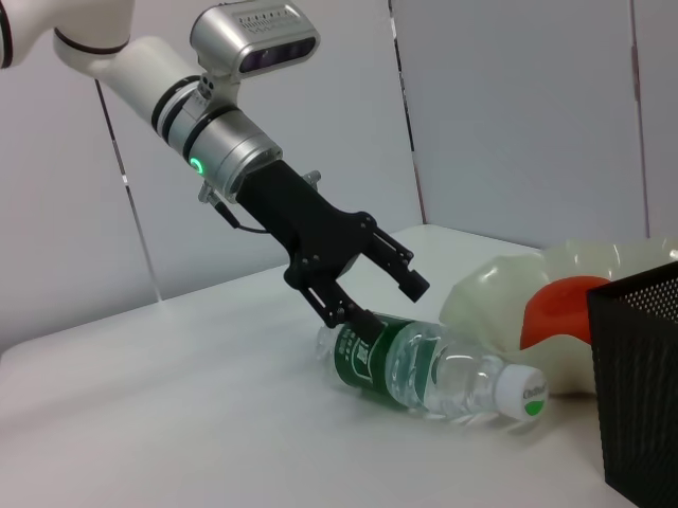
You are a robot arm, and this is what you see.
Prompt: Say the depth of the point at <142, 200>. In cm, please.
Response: around 83.2 cm

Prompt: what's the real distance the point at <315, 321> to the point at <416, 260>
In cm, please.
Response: around 19.0 cm

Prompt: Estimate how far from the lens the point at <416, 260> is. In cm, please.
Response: around 79.8 cm

